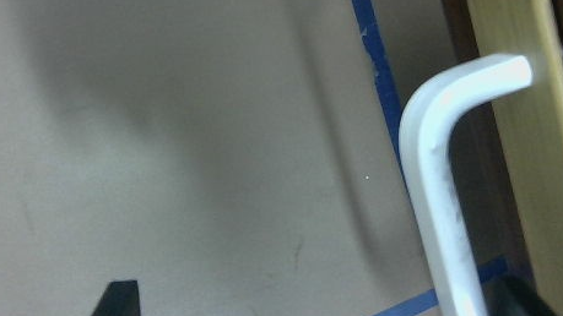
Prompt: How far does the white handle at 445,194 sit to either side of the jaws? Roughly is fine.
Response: 39mm to the right.

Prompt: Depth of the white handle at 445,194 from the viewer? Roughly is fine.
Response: 161mm.

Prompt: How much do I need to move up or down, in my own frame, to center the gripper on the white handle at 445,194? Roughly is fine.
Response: 27mm up.

